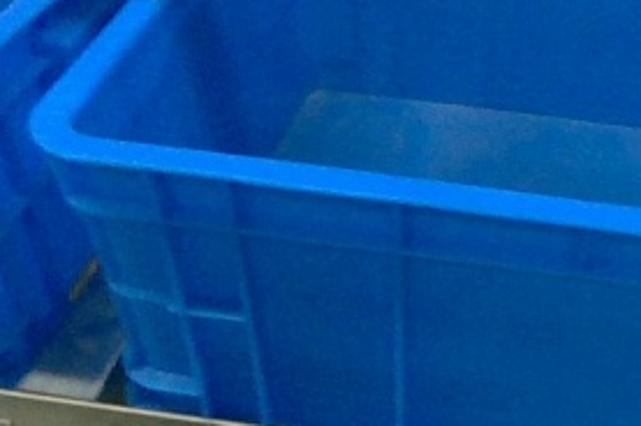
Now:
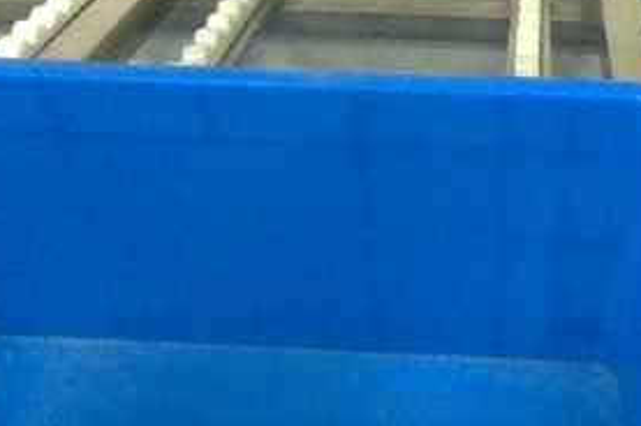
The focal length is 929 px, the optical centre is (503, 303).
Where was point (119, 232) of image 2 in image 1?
[515, 20]
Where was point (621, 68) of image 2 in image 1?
out of view
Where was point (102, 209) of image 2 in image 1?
[509, 0]
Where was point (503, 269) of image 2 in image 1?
out of view
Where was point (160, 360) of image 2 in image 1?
[518, 125]
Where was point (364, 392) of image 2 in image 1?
out of view
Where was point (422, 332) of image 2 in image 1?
out of view
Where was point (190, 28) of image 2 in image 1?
out of view
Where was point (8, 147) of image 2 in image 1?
out of view
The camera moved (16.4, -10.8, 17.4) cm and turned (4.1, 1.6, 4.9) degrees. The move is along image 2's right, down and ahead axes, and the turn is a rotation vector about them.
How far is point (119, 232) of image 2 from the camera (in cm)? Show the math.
Match in image 1: (515, 20)
Lens distortion: small
Corrected for the turn = (515, 20) rotated by (-4.1, -1.6, -4.9) degrees = (468, 92)
Parallax in x = 468 - 119 = 349 px
Pixels from centre = 468 - 503 = -35 px
Depth = (focal length × move right - pixels from centre × move ahead) / parallax = (929 × 16.4 - (-35) × 17.4) / 349 = (15235.6 - (-609)) / 349 = 15844.6 / 349 = 45.4 cm
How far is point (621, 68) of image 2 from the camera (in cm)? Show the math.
Match in image 1: out of view, so can't triangulate
Depth ≈ 76.8 cm
